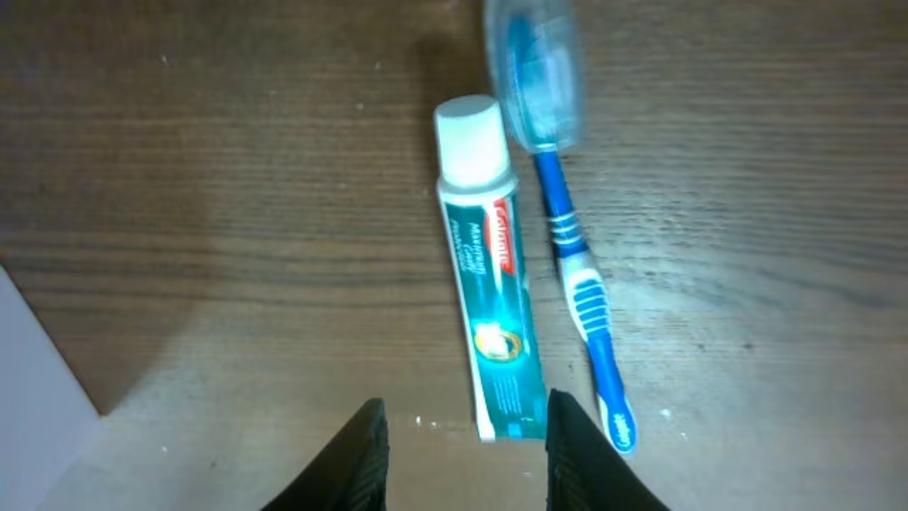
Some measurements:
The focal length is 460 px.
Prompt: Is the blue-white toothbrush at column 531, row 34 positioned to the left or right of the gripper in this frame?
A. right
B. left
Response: A

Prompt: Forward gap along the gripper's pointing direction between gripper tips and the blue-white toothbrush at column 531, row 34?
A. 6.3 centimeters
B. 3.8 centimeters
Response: B

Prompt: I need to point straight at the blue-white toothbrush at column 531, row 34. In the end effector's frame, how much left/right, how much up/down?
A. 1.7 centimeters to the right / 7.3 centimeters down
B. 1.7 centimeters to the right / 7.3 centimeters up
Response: B

